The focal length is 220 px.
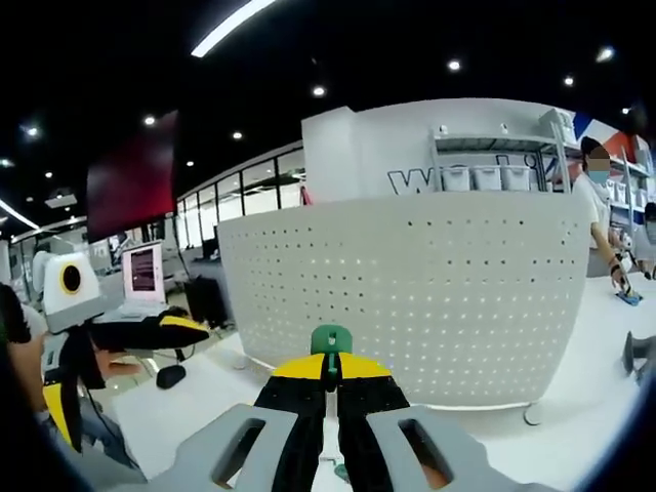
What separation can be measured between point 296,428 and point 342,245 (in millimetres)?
278

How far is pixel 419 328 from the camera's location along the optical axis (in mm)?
285

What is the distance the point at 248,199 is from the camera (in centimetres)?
430.7

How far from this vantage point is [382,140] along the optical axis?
241.7 cm

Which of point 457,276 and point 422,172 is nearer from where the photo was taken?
point 457,276

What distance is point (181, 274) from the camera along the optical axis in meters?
3.907

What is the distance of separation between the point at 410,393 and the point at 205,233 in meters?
5.923

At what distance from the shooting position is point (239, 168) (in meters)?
4.316

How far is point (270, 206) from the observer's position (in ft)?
13.335

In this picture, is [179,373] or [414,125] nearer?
[179,373]

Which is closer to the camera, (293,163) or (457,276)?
(457,276)

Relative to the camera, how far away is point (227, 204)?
466.8cm

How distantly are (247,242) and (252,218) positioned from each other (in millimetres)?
52

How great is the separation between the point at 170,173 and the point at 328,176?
233.0cm

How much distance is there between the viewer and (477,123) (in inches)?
71.94

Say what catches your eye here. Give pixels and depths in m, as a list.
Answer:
- green hook (331,339): 0.124 m
- upright perforated plate (410,297): 0.284 m

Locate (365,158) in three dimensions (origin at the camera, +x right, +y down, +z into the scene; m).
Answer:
(0.436, -1.223, 2.567)

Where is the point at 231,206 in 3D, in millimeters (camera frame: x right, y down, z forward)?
(-2346, -1104, 4610)
